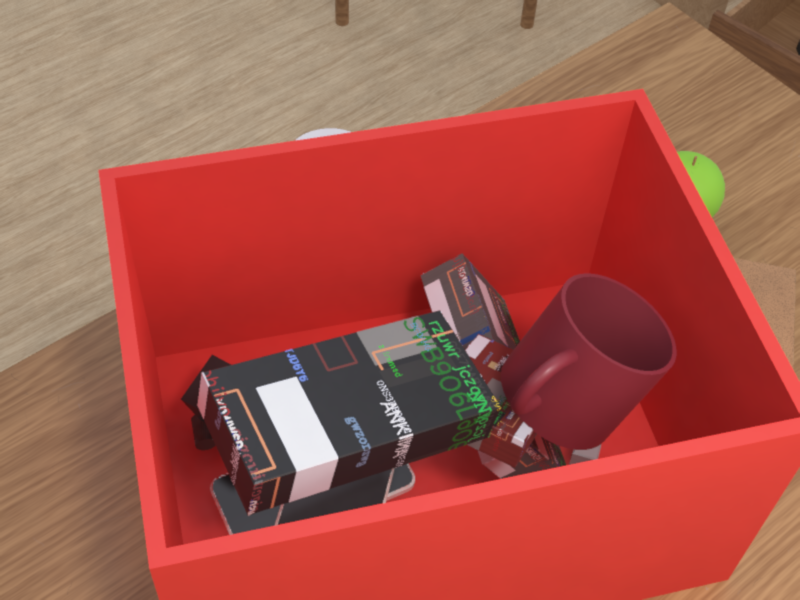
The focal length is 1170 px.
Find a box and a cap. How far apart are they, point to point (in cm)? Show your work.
Box: at (344, 409), depth ≈ 72.5 cm
Cap: at (201, 434), depth ≈ 91.1 cm
Offset in the image plane ≈ 12.6 cm
Depth offset = 91.1 − 72.5 = 18.6 cm
Distance = √(offset in the image plane² + depth offset²) = √(12.6² + 18.6²) = 22.5 cm
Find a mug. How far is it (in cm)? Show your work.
Pixel: (579, 369)
Edges: (532, 428), (641, 297)
Apparent span = √((641 − 532)² + (428 − 297)²) = 170 px
Actual span ≈ 11.9 cm
Depth = focal length × actual span / apparent span = 1170 × 11.9 / 170 = 81.9 cm
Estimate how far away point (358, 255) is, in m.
0.930
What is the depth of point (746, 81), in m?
1.208
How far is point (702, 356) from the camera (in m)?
0.827
